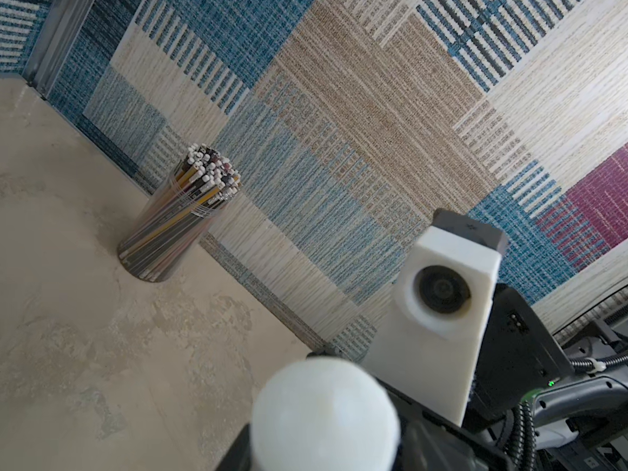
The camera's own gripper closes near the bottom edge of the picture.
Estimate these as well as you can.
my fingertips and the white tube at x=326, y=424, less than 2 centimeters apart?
No
